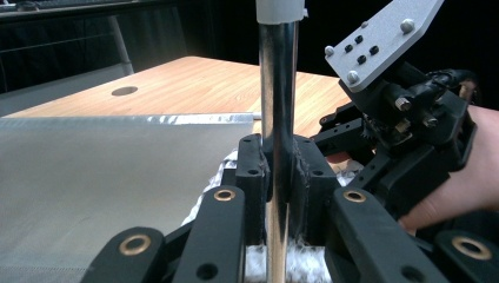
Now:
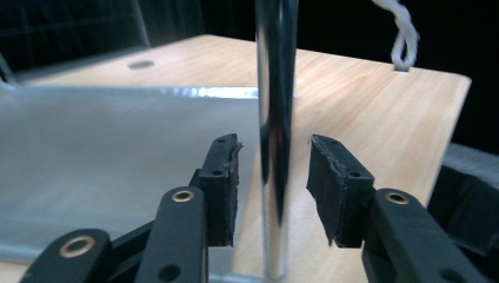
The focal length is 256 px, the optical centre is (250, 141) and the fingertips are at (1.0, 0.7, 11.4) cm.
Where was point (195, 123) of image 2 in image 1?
[184, 151]
